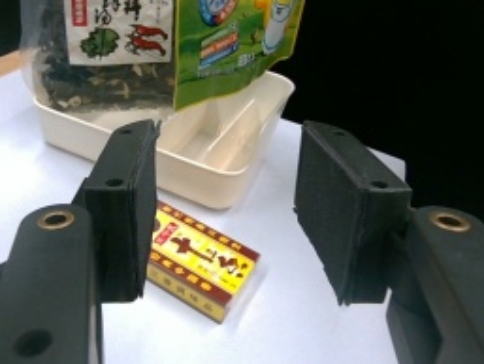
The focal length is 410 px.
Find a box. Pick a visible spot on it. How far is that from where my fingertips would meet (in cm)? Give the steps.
Where the fingertips would meet: pixel (219, 156), depth ≈ 10.8 cm
Box: pixel (202, 263), depth ≈ 30.1 cm
Ahead = object depth - fingertip depth = 30.1 - 10.8 = 19.3 cm
Right of the fingertips ≈ -0.4 cm
Down from the fingertips ≈ 7.0 cm
Straight-line distance = sqrt(ahead^2 + right^2 + down^2) = sqrt(19.3^2 + (-0.4)^2 + 7.0^2) = 20.5 cm
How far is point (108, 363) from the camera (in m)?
0.256
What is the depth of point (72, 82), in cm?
39.3
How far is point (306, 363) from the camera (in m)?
0.276
